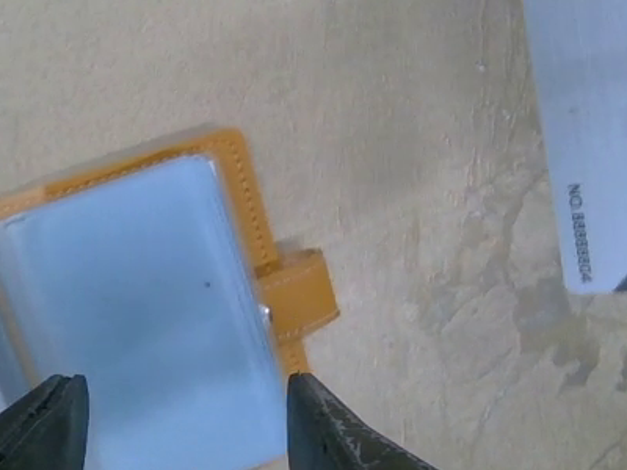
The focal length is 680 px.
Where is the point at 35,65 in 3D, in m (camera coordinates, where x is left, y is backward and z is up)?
(0.075, -0.176, 0.046)

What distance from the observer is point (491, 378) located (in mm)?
250

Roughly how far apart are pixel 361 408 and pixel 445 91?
10.9cm

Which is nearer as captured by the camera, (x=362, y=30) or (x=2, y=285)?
(x=2, y=285)

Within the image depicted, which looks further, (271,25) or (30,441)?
(271,25)

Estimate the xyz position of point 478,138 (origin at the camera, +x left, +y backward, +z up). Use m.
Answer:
(-0.055, -0.240, 0.032)

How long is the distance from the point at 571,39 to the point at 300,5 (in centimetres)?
8.1

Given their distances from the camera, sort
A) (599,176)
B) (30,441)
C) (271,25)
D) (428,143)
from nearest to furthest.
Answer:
(30,441), (599,176), (271,25), (428,143)

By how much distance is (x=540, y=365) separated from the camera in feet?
0.852

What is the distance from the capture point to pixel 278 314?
198mm

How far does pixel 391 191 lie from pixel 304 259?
0.139 feet

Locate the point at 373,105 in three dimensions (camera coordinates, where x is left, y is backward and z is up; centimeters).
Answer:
(-1.8, -22.2, 4.1)

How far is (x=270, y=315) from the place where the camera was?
0.642 feet

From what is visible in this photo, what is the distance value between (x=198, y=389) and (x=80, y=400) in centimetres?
6.2

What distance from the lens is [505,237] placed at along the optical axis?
24.8 centimetres

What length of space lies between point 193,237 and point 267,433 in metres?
0.063

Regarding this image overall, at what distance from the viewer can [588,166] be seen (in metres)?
0.168

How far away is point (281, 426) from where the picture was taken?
19.9 centimetres

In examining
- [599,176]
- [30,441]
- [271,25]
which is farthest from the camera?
[271,25]

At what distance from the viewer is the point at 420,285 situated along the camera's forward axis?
0.234 meters

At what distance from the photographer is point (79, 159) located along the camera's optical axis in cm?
18.3

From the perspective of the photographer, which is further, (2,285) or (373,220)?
(373,220)

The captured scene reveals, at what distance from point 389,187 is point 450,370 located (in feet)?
0.227
